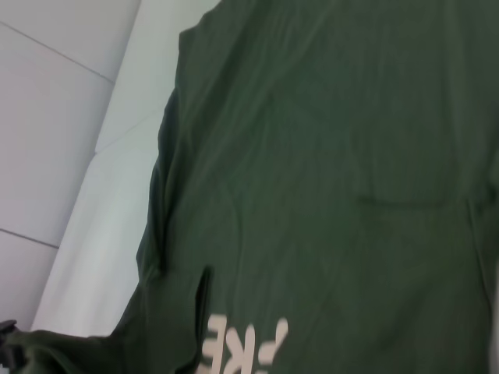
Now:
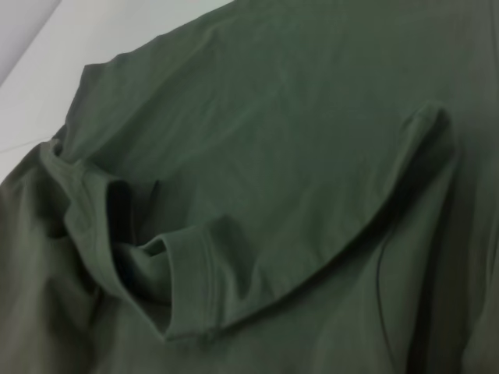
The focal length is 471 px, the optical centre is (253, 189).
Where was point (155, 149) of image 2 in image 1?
[249, 83]
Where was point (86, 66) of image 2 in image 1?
[181, 33]
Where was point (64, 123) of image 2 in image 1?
[174, 86]
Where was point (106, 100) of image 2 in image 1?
[202, 58]
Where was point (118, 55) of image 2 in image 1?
[204, 15]
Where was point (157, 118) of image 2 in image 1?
[245, 57]
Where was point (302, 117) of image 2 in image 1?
[364, 14]
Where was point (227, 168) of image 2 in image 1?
[309, 78]
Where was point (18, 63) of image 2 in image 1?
[126, 52]
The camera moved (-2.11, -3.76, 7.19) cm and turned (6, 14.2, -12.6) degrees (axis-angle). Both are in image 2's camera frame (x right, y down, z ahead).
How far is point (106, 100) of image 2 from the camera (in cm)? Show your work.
Match in image 1: (202, 58)
Lens distortion: small
With the camera's turn undone = (202, 58) rotated by (-6, -14.2, 12.6) degrees = (108, 83)
Shift in y = 83 − 100 = -17 px
Pixels from centre = 83 − 189 = -106 px
Depth = (focal length × move down − pixels from centre × move ahead) ÷ shift = (471 × (-3.76) − (-106) × 7.19) ÷ (-17) = (-1770.96 − (-762.14)) ÷ (-17) = -1008.82 ÷ (-17) = 59.3 cm
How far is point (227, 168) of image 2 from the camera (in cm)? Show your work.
Match in image 1: (309, 78)
Lens distortion: small
With the camera's turn undone = (309, 78) rotated by (-6, -14.2, 12.6) degrees = (210, 131)
Shift in y = 131 − 168 = -37 px
Pixels from centre = 131 − 189 = -58 px
Depth = (focal length × move down − pixels from centre × move ahead) ÷ shift = (471 × (-3.76) − (-58) × 7.19) ÷ (-37) = (-1770.96 − (-417.02)) ÷ (-37) = -1353.94 ÷ (-37) = 36.6 cm
